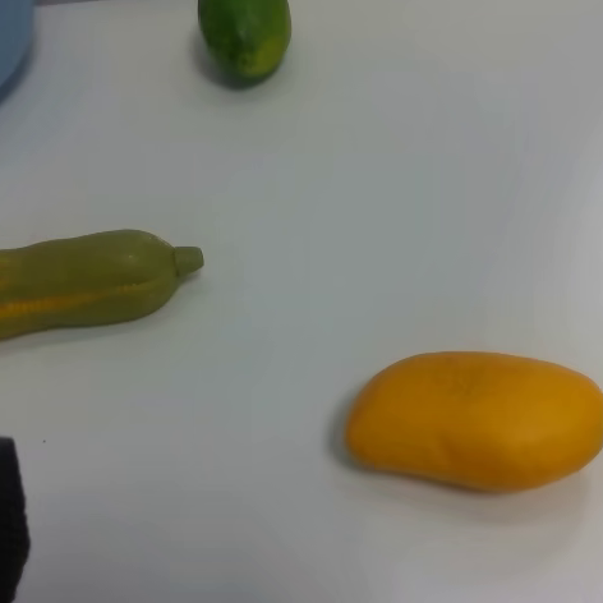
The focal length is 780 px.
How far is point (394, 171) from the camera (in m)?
0.506
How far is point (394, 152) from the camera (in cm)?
51.6
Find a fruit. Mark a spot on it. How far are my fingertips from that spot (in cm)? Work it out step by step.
Where the fingertips would meet: pixel (352, 491), depth ≈ 12.0 cm
Fruit: pixel (496, 423), depth ≈ 33.5 cm
Ahead = object depth - fingertip depth = 33.5 - 12.0 = 21.5 cm
Right of the fingertips ≈ 6.6 cm
Down from the fingertips ≈ 2.4 cm
Distance = √(ahead² + right² + down²) = √(21.5² + 6.6² + 2.4²) = 22.6 cm
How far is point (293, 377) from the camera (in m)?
0.423
